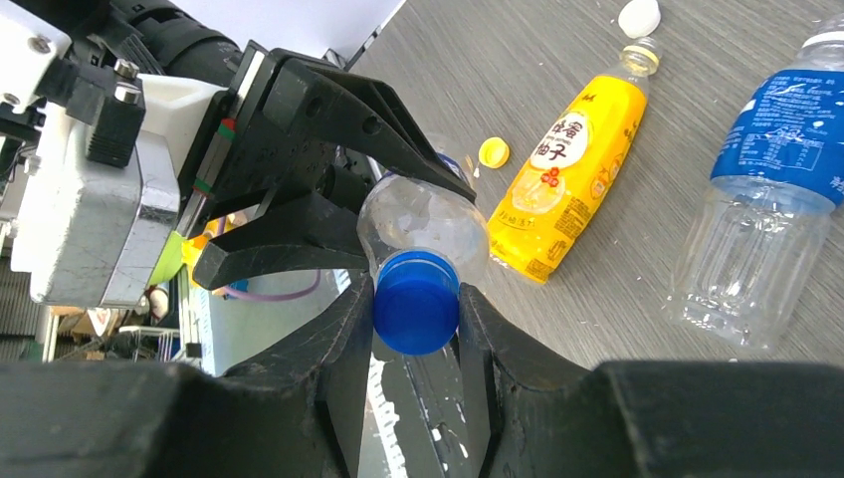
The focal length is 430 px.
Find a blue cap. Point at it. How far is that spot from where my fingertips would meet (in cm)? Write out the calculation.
Where the fingertips would meet: at (415, 289), depth ≈ 14.9 cm
Blue cap: at (417, 311), depth ≈ 14.1 cm
Ahead = object depth - fingertip depth = 14.1 - 14.9 = -0.8 cm
Right of the fingertips ≈ 0.1 cm
Down from the fingertips ≈ 0.6 cm
Straight-line distance = sqrt(ahead^2 + right^2 + down^2) = sqrt((-0.8)^2 + 0.1^2 + 0.6^2) = 1.0 cm
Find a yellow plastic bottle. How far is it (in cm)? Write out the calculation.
Pixel: (557, 189)
Edge pixels: (508, 265), (656, 44)
Size in pixels = sqrt((656 - 508)^2 + (265 - 44)^2) = 266 px
Real size ≈ 21.4 cm
Depth = focal length * real size / size in pixels = 430 * 21.4 / 266 = 34.6 cm
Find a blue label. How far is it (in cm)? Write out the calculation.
Pixel: (783, 148)
Edge pixels: (778, 181), (802, 70)
Size in pixels = sqrt((802 - 778)^2 + (181 - 70)^2) = 114 px
Real size ≈ 6.7 cm
Depth = focal length * real size / size in pixels = 430 * 6.7 / 114 = 25.3 cm
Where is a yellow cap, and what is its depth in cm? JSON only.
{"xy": [494, 154], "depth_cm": 44.0}
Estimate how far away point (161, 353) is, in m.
2.531
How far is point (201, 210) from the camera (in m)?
0.166
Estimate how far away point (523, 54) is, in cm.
45.5
